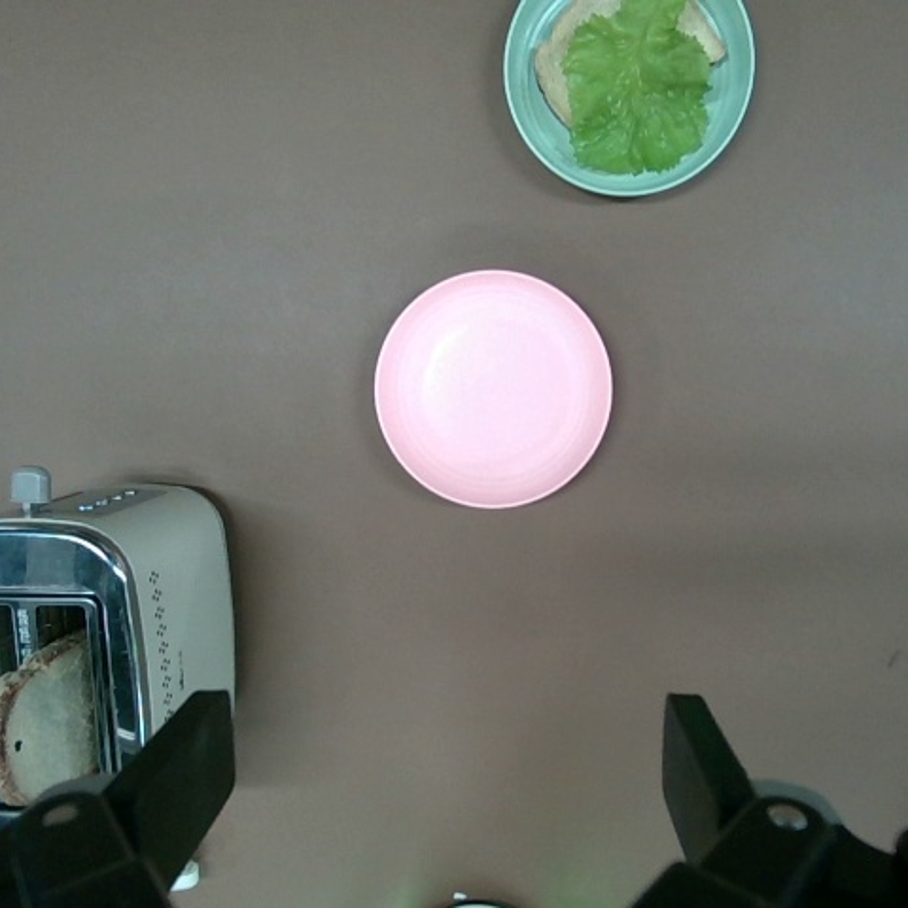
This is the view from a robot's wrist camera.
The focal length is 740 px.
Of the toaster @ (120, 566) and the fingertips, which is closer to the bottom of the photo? the fingertips
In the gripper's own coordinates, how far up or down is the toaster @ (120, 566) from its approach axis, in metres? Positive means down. 0.037
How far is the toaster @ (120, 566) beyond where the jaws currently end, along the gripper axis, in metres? 0.325
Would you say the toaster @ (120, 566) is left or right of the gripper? left
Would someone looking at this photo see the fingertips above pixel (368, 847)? yes
